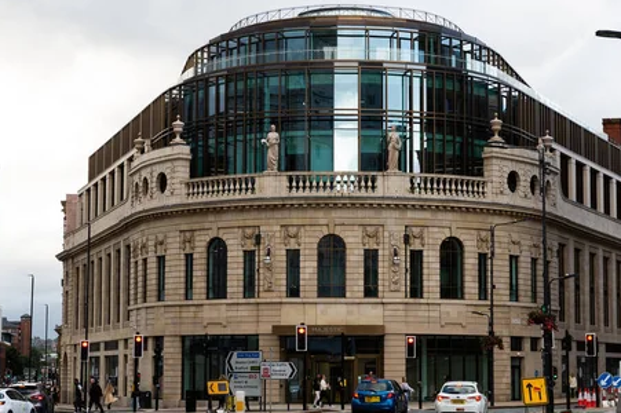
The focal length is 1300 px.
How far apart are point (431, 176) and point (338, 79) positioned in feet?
26.6

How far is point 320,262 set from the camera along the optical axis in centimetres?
7045

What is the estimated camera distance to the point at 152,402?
74.6 m

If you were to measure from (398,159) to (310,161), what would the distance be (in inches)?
197

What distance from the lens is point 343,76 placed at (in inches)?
2922

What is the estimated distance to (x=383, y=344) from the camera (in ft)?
229

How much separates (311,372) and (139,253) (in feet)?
47.9

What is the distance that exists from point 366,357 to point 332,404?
3150mm

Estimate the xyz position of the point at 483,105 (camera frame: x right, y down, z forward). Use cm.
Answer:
(1033, -603, 7733)

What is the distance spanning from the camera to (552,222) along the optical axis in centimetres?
7930

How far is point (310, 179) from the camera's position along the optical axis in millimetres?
71642

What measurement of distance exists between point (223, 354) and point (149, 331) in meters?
5.96

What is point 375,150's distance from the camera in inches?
2901

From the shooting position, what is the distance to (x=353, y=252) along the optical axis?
70.3m

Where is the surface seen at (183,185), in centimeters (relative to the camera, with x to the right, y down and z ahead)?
(-722, -122, 7444)

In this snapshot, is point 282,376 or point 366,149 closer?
point 282,376

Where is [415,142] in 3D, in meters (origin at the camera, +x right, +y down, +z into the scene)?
(5.97, -3.66, 74.25)

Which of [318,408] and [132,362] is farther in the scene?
[132,362]

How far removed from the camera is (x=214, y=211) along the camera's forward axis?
72.5 metres

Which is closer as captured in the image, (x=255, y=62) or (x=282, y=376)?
(x=282, y=376)

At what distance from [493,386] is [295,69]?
68.9 ft
